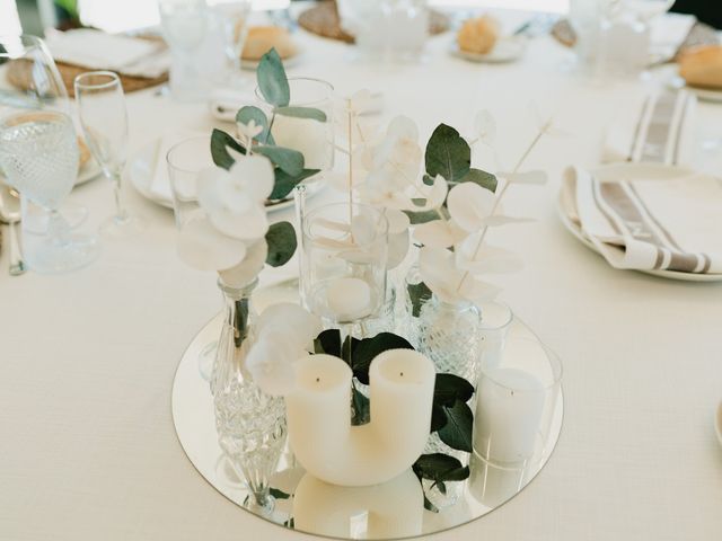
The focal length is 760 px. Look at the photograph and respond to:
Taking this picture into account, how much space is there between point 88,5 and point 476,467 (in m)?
3.18

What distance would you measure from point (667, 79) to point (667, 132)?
35cm

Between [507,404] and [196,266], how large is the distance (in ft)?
0.96

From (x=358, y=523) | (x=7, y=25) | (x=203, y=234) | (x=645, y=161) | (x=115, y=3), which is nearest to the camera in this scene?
(x=203, y=234)

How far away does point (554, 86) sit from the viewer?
1524mm

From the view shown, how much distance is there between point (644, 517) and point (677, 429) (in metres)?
0.12

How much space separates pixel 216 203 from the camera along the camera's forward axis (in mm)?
495

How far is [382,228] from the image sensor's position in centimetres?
59

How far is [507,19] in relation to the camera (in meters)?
1.82

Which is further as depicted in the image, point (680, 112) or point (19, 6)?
point (19, 6)

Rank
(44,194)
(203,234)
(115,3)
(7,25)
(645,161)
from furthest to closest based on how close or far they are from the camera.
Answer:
(115,3)
(7,25)
(645,161)
(44,194)
(203,234)

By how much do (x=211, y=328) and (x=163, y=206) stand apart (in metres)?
0.30

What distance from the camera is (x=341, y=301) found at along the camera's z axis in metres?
0.61

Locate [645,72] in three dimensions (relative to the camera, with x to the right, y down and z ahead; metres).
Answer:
(0.59, -0.41, 1.58)

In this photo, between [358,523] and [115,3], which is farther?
[115,3]

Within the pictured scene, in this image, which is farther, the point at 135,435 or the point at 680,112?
the point at 680,112

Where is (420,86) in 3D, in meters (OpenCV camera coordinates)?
(0.12, -0.37, 1.53)

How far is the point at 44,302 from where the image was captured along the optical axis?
0.90 meters

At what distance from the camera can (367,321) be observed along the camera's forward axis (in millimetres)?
711

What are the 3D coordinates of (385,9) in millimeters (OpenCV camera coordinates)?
(51, -549, 1593)

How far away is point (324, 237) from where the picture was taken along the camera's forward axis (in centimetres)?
63

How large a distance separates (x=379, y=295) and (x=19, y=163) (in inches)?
20.4

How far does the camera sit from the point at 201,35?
4.68ft
